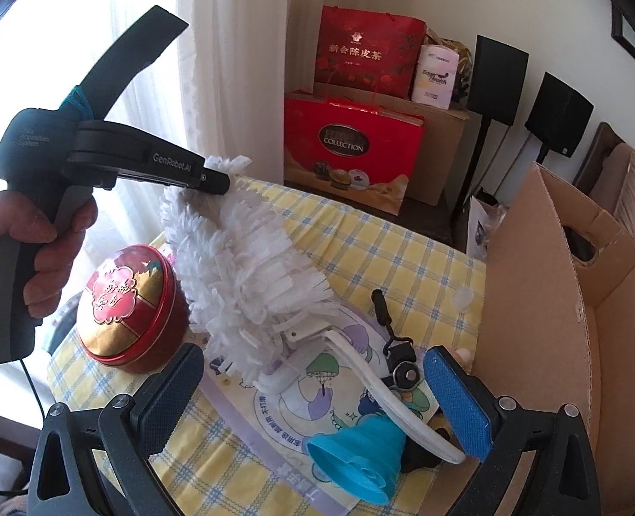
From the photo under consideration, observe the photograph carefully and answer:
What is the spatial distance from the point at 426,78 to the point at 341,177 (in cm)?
33.4

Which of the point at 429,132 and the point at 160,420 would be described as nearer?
the point at 160,420

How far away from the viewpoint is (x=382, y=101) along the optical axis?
1.706 feet

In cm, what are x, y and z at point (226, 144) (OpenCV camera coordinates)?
(-16.0, -20.4, 42.6)

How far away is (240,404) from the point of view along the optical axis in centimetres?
17.4

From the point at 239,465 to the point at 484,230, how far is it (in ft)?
2.13

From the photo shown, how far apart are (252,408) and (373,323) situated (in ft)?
0.38

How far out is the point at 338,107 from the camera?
1.632 ft

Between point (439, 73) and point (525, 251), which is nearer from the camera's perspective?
point (525, 251)

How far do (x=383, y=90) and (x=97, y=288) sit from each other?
62.8 cm

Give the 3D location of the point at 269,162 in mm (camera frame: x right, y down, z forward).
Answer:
(-101, -203, 532)

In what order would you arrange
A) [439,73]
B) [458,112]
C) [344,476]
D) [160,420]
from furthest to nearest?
[458,112], [439,73], [344,476], [160,420]

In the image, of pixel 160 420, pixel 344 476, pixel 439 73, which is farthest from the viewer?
pixel 439 73

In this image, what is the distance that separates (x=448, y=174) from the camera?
0.59 metres

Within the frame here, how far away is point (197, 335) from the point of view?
0.21 metres

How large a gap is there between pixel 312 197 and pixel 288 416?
0.27 meters

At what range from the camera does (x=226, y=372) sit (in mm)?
180

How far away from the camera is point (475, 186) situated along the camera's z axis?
2.781 ft

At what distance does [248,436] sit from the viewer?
0.16 metres

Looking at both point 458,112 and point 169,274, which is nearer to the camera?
point 169,274

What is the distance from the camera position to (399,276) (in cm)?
27.3

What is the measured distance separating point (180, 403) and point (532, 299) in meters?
0.22

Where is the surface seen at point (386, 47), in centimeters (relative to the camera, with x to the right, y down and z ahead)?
(15.1, -45.8, 42.7)
